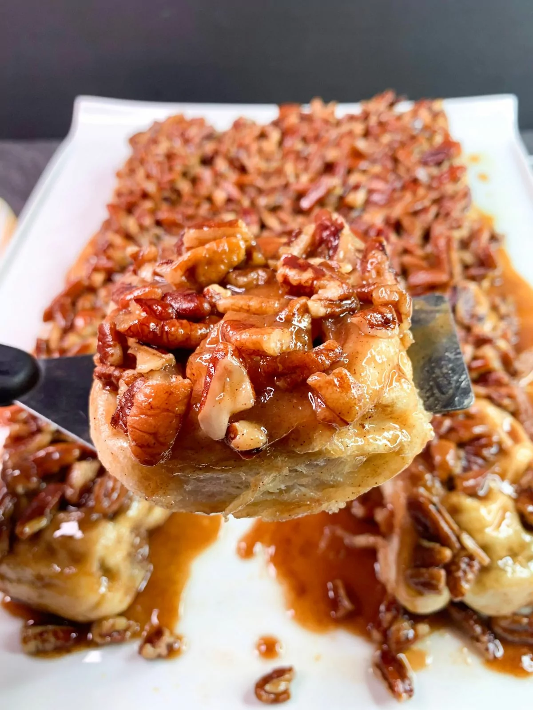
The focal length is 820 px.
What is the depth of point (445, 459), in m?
0.238
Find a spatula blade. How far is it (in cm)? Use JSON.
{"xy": [439, 357], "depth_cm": 21.9}
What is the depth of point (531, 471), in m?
0.237
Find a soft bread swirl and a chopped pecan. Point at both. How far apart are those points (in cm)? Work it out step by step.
Soft bread swirl: at (258, 376), depth ≈ 17.2 cm
Chopped pecan: at (224, 391), depth ≈ 16.6 cm
Offset in the image plane ≈ 0.7 cm
Depth offset = 17.2 - 16.6 = 0.6 cm
Total distance = √(offset in the image plane² + depth offset²) = √(0.7² + 0.6²) = 0.9 cm
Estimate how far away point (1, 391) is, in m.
0.224
